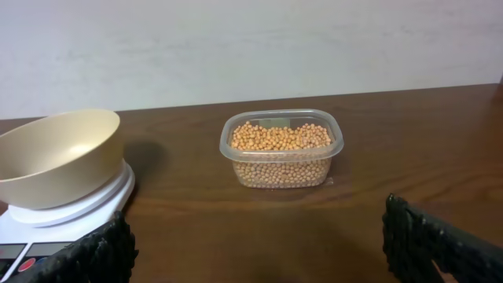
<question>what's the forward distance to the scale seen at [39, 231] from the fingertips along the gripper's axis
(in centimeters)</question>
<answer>15.0</answer>
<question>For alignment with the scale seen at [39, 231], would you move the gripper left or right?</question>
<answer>left</answer>
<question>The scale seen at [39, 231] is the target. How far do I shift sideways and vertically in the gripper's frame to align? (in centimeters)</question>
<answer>24.5 left, then 14.8 down</answer>
